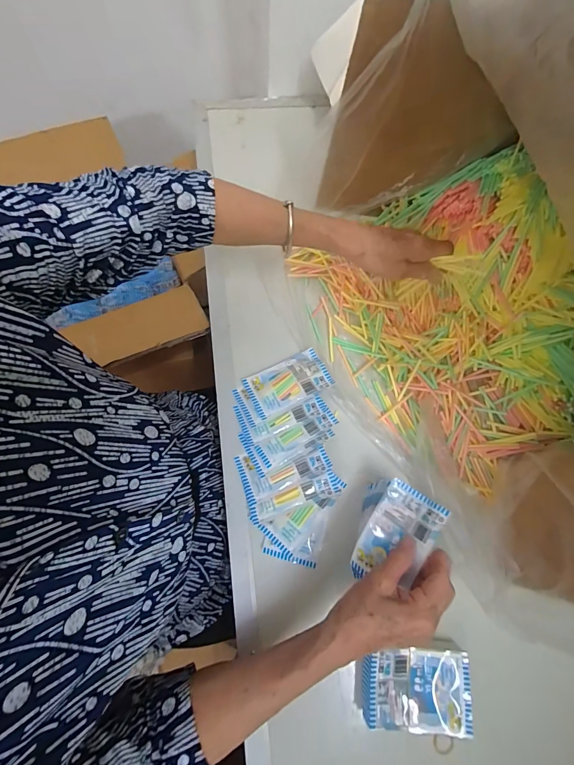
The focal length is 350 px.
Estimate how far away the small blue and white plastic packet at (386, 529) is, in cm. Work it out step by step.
Opposite edges: (405, 483), (357, 579)
Physical size ≈ 11.0 cm
Apparent size = √((405 - 357)² + (579 - 483)²) = 107 px
Distance = focal length · physical size / apparent size = 350 · 11.0 / 107 = 36.0 cm
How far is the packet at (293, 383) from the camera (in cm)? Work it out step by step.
Opposite edges: (250, 402), (326, 366)
Physical size ≈ 10.9 cm
Apparent size = √((326 - 250)² + (402 - 366)²) = 84 px
Distance = focal length · physical size / apparent size = 350 · 10.9 / 84 = 45.4 cm
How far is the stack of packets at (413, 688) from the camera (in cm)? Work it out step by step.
Opposite edges: (354, 688), (471, 688)
Physical size ≈ 12.1 cm
Apparent size = 471 - 354 = 117 px
Distance = focal length · physical size / apparent size = 350 · 12.1 / 117 = 36.2 cm
